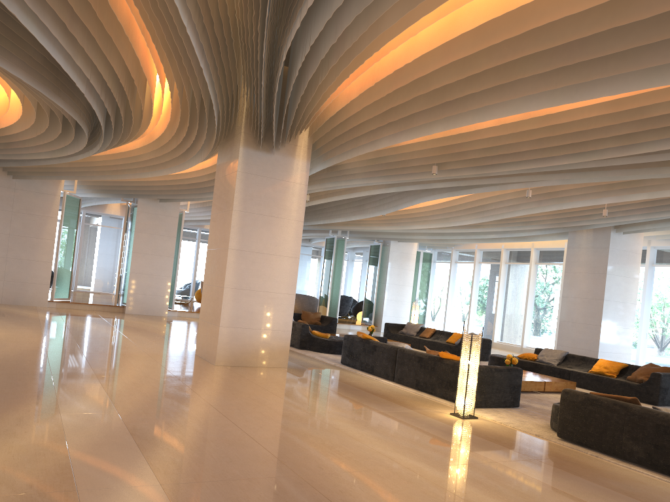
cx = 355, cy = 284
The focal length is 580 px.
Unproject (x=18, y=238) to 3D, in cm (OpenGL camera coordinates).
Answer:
(-948, 130, -1634)

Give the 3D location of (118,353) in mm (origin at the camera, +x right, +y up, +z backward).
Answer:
(-3814, -1119, -9337)

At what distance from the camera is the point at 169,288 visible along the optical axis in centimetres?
1817

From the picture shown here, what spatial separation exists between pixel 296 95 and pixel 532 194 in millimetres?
5921

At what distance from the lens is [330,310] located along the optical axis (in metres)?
21.9

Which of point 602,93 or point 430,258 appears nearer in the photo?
point 602,93

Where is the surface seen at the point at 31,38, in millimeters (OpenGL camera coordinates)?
(-3726, 2840, -6686)

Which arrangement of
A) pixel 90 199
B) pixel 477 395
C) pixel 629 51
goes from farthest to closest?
pixel 90 199 > pixel 477 395 > pixel 629 51

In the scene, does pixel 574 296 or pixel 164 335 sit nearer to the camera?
pixel 164 335

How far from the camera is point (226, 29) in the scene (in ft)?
19.4

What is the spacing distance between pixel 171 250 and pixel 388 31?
13.8 meters

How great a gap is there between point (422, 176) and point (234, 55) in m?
4.17

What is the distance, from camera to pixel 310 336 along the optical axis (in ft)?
41.9

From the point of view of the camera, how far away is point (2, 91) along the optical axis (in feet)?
36.8

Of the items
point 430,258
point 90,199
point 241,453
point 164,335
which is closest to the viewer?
point 241,453

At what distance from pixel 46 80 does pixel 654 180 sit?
9.06m

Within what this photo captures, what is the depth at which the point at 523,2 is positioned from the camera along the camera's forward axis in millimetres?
4788

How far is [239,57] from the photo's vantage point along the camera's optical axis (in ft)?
23.3

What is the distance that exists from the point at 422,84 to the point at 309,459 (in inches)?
171

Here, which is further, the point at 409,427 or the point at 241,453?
the point at 409,427

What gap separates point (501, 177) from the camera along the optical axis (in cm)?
971

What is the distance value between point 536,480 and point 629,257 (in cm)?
1095

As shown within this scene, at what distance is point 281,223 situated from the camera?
9.67 metres
